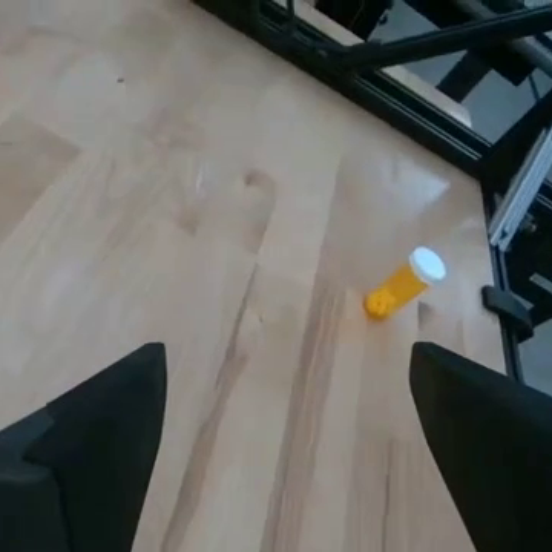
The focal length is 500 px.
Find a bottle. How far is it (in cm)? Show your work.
Pixel: (420, 275)
Edge pixels: (373, 316), (438, 255)
Apparent size = sqrt((438 - 373)^2 + (316 - 255)^2) = 89 px
Real size: about 6.4 cm
Depth = focal length * real size / apparent size = 500 * 6.4 / 89 = 36.0 cm
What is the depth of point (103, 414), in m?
0.072
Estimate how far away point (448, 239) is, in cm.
48.3
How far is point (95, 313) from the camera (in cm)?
27.2
